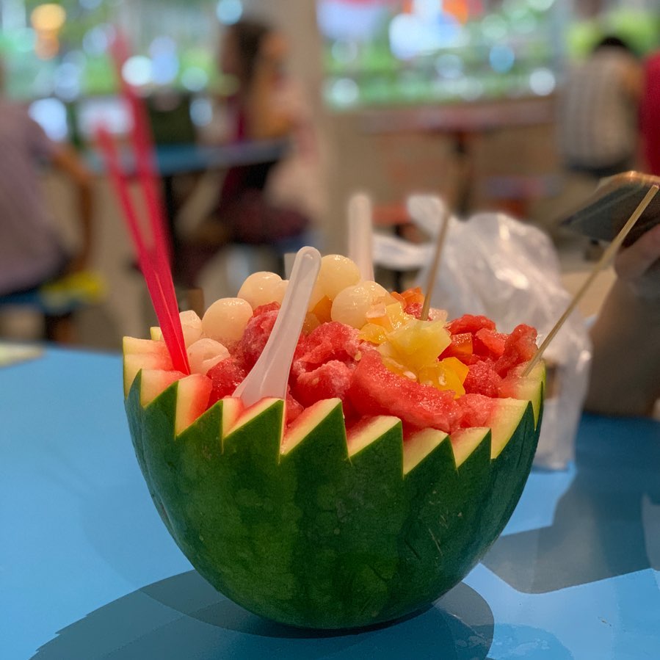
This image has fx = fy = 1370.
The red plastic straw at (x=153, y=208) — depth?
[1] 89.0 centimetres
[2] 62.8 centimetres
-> [2]
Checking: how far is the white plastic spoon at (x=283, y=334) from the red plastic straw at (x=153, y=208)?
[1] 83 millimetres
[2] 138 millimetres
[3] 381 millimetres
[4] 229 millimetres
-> [1]
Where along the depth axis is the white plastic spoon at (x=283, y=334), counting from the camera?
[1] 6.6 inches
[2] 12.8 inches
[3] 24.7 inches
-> [3]
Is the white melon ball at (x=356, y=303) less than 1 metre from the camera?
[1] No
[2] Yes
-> [2]
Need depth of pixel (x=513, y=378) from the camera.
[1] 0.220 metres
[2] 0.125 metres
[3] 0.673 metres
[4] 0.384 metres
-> [3]
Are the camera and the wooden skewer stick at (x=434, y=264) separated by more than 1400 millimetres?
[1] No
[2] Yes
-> [1]
